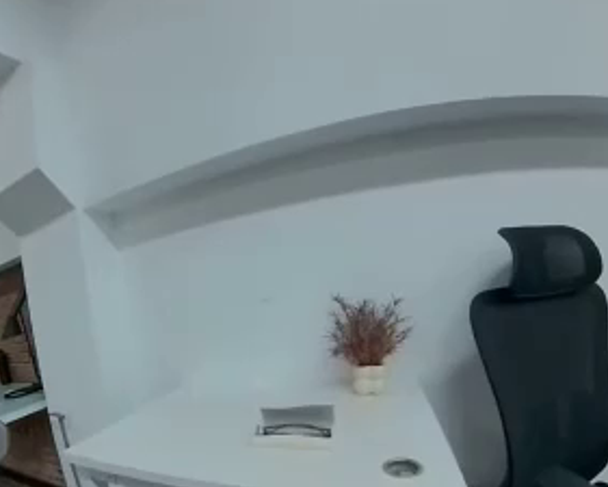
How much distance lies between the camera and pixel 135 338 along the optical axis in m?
1.111

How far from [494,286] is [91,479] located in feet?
3.844

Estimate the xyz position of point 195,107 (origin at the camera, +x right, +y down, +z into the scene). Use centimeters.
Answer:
(-30.9, -43.4, 98.4)

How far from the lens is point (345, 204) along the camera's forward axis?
1037mm

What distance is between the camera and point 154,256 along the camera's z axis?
1129 millimetres

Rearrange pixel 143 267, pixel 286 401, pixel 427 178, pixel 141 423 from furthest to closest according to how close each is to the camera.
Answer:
pixel 143 267
pixel 427 178
pixel 286 401
pixel 141 423

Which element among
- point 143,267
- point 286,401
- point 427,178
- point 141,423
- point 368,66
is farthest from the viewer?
point 143,267

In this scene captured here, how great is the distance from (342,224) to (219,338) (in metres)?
0.549

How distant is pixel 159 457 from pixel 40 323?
36.70 inches

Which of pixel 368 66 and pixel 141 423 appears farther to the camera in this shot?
pixel 368 66

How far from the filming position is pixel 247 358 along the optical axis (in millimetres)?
1030

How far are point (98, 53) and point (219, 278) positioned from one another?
3.297 ft

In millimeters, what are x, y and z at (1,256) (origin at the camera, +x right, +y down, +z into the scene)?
(-1421, -29, 1153)

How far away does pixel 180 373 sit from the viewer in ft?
3.493

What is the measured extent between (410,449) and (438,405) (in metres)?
0.466

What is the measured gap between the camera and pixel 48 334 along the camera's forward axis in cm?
98.4

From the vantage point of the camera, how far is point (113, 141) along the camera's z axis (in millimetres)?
1030

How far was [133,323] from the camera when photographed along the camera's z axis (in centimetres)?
111.9

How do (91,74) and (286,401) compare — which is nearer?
(286,401)

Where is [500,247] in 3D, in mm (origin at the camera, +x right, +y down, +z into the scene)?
(566, -10, 950)

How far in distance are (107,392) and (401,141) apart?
127.2 centimetres

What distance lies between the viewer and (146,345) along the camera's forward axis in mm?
1100

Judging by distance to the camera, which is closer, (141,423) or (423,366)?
(141,423)
